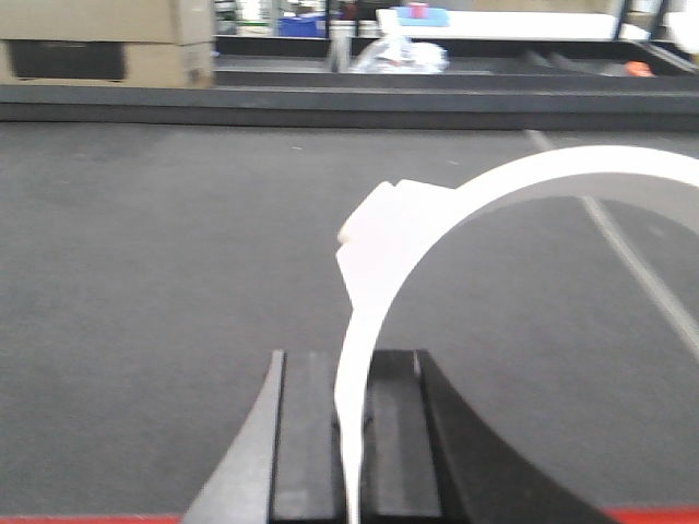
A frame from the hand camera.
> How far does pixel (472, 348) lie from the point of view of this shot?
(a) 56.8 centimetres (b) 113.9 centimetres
a
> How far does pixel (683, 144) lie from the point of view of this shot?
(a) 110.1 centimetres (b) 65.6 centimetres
a
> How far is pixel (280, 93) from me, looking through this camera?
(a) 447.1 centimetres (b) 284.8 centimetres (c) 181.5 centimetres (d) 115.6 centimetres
d
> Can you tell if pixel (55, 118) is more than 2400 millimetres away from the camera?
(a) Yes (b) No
b
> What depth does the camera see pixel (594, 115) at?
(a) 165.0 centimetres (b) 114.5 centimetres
b
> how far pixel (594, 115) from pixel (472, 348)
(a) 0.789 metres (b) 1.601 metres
a
